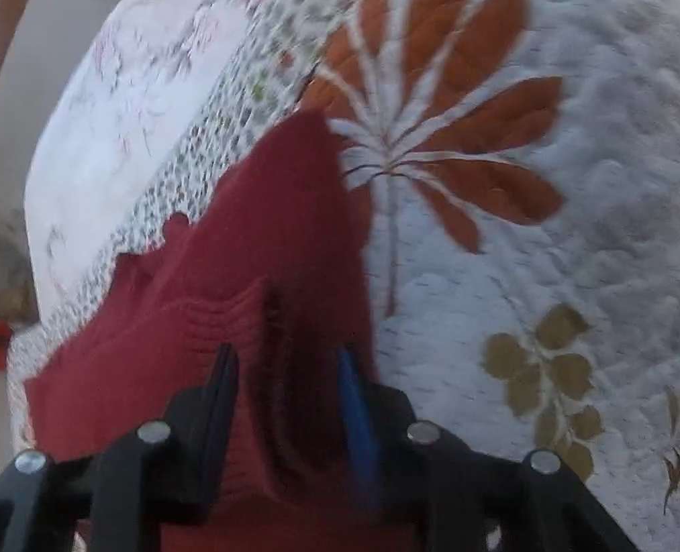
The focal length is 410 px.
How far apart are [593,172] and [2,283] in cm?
300.5

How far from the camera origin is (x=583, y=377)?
0.502ft

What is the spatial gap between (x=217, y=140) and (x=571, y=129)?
277mm

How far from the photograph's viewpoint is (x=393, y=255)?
0.165 metres

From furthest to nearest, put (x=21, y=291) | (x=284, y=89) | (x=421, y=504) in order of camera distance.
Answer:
(x=21, y=291), (x=284, y=89), (x=421, y=504)

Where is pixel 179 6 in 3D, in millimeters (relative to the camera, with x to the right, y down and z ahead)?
(-284, -503, 602)

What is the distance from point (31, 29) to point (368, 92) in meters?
1.822

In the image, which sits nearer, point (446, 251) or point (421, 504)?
point (421, 504)

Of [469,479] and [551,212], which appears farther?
[551,212]

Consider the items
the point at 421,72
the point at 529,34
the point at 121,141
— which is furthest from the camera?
the point at 121,141

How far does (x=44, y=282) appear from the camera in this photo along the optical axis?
1009 mm

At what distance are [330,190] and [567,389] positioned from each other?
0.445 feet

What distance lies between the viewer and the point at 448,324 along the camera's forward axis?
159mm

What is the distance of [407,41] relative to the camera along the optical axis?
6.36 inches

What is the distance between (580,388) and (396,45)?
172mm

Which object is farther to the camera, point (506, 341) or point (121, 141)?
point (121, 141)

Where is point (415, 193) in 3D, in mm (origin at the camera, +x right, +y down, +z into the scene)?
(31, -33, 164)

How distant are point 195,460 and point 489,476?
57 mm

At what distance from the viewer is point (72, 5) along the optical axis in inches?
44.06

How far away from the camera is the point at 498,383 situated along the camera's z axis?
0.156m

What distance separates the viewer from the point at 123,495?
55 mm

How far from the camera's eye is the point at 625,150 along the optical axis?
0.126 m

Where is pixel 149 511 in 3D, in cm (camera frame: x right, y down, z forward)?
(-3.1, 4.1, 5.6)
